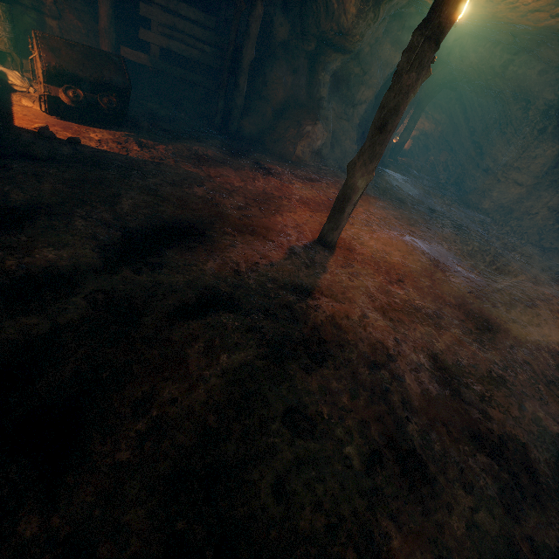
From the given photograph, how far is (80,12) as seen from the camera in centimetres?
736

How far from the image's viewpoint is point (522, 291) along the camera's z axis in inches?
247

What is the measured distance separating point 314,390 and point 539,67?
14.4 meters

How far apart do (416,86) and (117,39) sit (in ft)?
29.5

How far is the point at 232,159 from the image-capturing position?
715 cm

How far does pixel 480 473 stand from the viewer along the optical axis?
2.57 meters

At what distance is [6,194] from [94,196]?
870 mm

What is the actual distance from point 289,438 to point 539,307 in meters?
6.55

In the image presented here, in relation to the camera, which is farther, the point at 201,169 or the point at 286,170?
the point at 286,170

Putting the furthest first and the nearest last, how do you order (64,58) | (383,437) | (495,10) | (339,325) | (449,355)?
(495,10) > (64,58) > (449,355) > (339,325) > (383,437)

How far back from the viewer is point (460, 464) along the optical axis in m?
2.56

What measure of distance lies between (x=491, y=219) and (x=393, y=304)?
36.8 feet

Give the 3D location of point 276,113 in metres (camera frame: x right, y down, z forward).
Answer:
(-0.10, -5.56, 9.38)

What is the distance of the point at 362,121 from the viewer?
13039 mm

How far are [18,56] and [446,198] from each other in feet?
49.1

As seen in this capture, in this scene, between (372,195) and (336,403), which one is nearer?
(336,403)

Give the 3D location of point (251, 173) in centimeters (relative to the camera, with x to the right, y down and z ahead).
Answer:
(-66, -253, 667)

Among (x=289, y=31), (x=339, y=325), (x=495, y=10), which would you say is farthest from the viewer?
(x=289, y=31)

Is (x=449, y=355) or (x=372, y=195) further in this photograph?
(x=372, y=195)

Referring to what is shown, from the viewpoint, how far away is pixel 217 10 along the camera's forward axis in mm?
8203

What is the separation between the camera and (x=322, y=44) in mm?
8680

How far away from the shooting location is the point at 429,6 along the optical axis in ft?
24.3

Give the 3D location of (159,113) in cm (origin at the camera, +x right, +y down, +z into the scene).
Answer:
(-329, -456, 766)
